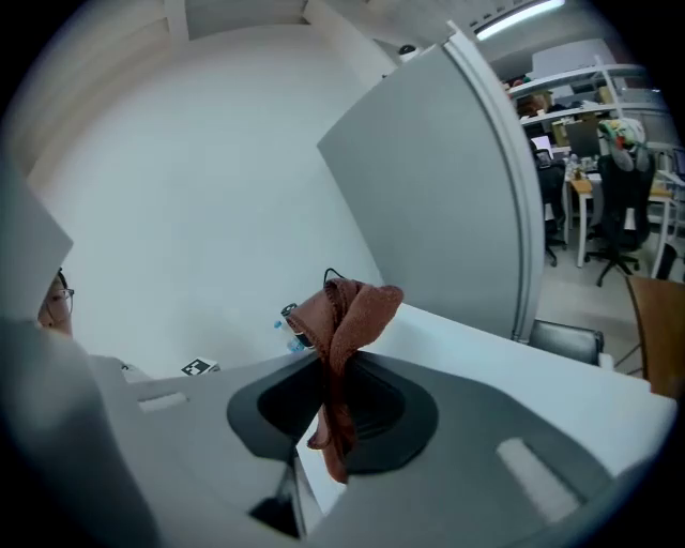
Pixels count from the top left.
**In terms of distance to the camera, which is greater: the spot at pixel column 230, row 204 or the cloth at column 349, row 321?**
spot at pixel column 230, row 204

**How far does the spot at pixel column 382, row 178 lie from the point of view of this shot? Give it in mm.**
440

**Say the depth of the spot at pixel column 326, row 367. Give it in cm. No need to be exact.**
9

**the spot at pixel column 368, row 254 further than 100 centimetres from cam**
No.

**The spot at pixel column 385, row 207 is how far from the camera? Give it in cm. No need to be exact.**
49

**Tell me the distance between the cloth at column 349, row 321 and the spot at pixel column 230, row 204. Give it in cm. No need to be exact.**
67

